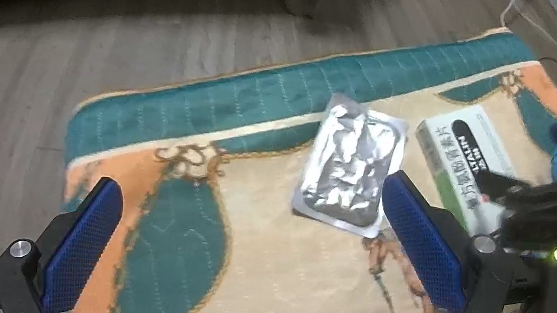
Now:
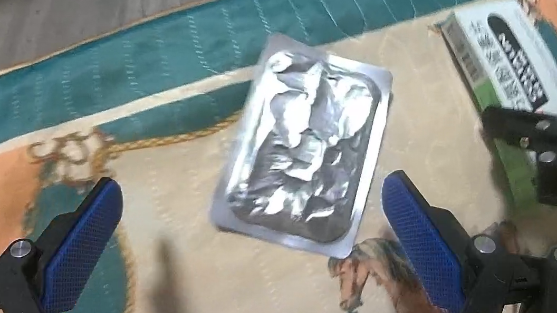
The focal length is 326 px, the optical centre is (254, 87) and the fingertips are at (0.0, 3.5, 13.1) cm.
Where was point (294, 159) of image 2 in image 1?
[345, 170]
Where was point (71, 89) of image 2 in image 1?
[192, 114]
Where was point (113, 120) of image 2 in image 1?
[226, 138]
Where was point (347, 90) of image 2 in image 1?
[379, 132]
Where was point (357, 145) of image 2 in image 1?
[384, 165]
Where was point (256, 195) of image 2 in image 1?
[321, 191]
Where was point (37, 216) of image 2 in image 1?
[155, 201]
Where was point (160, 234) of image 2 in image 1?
[253, 216]
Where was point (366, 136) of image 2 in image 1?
[389, 160]
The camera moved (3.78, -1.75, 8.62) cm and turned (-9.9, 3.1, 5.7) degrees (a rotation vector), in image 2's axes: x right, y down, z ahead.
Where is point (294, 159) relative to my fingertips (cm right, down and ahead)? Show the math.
In image 1: (345, 170)
Lens distortion: too large to triangulate
Estimated depth ≈ 13.8 cm
Right of the camera = (x - centre x) * depth / focal length = (294 - 254) * 13.8 / 326 = 1.7 cm
Down from the camera = (y - centre y) * depth / focal length = (159 - 87) * 13.8 / 326 = 3.0 cm
From the fingertips = (right, down, depth) - fingertips = (1.7, 3.0, 13.8) - (0.0, 3.5, 13.1) = (1.7, -0.5, 0.7) cm
Between the fingers? maybe
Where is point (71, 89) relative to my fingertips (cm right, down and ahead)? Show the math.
In image 1: (192, 114)
Lens distortion: too large to triangulate
Estimated depth ≈ 15.6 cm
Right of the camera ≈ -9.8 cm
Down from the camera ≈ 0.1 cm
From the fingertips = (right, down, depth) - fingertips = (-9.8, 0.1, 15.6) - (0.0, 3.5, 13.1) = (-9.8, -3.4, 2.5) cm
Between the fingers? no
